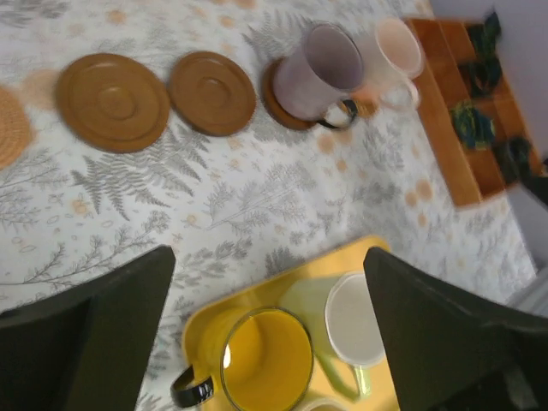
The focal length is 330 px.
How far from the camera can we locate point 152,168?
0.356 m

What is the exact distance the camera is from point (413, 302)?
9.9 cm

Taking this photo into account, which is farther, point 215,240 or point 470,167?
point 470,167

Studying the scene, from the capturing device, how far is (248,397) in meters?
0.300

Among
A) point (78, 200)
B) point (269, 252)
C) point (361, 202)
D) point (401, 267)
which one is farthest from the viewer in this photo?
point (361, 202)

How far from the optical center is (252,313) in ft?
0.920

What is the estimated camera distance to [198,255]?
14.10 inches

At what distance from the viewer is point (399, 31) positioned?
472 mm

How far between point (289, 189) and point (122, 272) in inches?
13.15

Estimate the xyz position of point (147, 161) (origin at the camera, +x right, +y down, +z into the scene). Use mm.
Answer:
(-137, -52, 355)

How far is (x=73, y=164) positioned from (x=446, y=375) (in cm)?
34.9

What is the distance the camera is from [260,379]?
33.3cm

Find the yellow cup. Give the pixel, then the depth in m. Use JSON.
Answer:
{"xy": [261, 360], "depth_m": 0.352}

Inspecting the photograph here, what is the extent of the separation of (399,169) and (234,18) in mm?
335

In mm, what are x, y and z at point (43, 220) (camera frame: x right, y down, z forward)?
(-212, 9, 300)

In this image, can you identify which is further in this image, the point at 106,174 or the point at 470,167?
the point at 470,167

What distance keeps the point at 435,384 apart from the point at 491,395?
0.022m

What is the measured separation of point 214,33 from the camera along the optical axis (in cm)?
43.1
